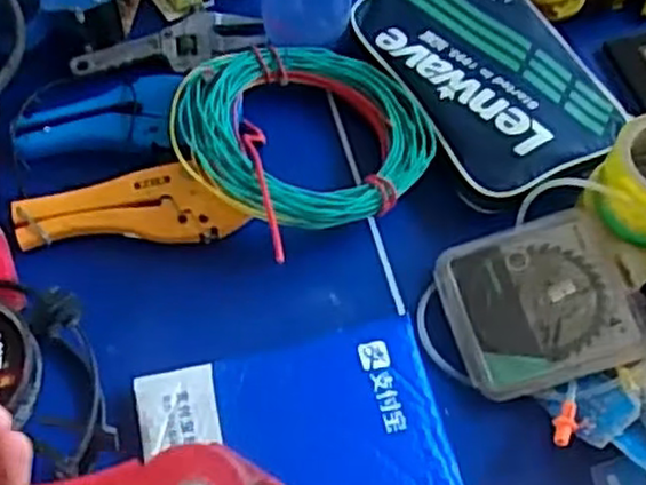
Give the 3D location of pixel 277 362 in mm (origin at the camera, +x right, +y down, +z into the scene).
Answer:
(-37, 95, 673)

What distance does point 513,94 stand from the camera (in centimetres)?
80.5

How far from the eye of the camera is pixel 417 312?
73.4cm

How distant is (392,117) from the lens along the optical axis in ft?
2.647

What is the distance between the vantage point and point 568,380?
2.251ft

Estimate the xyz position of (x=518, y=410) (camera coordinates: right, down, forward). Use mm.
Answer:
(156, 134, 681)

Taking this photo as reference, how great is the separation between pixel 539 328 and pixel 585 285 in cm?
5.4

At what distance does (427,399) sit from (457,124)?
10.86 inches

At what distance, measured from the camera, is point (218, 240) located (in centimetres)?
75.3

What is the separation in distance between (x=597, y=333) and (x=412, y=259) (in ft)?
0.551

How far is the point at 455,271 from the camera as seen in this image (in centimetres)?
74.2

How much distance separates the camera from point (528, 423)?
668 millimetres

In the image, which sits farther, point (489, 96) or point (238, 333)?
point (489, 96)

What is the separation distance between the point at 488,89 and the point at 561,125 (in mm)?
76

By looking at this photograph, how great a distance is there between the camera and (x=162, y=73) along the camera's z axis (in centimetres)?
83.3

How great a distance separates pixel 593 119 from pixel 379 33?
0.753 feet

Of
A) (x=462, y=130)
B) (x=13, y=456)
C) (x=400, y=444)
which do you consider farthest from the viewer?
(x=462, y=130)

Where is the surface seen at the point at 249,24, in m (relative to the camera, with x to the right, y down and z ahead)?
(-0.078, -0.233, 0.901)

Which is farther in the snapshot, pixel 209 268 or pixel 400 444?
pixel 209 268

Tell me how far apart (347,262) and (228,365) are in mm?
151

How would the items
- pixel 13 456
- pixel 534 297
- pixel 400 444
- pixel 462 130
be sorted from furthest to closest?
pixel 462 130
pixel 534 297
pixel 400 444
pixel 13 456

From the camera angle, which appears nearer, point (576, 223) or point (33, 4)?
point (576, 223)

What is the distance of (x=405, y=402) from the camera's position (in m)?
0.654
